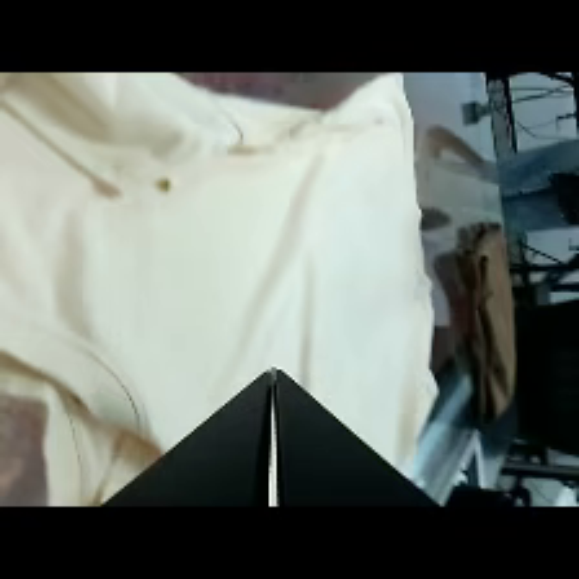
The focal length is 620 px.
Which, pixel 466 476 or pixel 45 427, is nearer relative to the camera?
pixel 45 427

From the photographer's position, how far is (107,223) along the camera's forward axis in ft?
1.222

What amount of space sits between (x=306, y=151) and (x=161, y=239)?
0.699 ft

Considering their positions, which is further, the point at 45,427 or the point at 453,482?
the point at 453,482

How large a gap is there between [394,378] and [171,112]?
426 millimetres

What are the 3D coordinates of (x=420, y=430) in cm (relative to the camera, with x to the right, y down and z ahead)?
(18.6, 16.3, 76.9)

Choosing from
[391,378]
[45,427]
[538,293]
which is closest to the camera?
[45,427]

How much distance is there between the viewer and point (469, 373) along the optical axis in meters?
0.996

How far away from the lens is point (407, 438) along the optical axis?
28.97 inches

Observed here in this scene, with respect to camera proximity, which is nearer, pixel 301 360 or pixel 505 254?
pixel 301 360

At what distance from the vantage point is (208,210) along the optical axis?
0.449 meters

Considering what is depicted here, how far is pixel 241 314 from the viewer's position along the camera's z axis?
0.480 m

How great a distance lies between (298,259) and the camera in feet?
1.798

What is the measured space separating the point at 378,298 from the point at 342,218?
4.46 inches

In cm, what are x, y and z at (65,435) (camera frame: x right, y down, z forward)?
(-11.3, 7.6, 34.5)

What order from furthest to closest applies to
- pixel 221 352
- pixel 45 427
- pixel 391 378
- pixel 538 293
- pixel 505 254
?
pixel 538 293 > pixel 505 254 > pixel 391 378 > pixel 221 352 > pixel 45 427

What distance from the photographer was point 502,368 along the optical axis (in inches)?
40.79

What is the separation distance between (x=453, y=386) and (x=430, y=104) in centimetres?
41.5

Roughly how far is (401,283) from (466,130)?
1.297 feet

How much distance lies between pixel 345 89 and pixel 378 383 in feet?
1.035

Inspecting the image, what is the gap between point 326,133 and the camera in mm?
602

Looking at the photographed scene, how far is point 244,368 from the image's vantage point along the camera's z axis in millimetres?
480

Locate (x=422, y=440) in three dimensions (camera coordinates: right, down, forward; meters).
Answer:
(0.201, 0.187, 0.816)
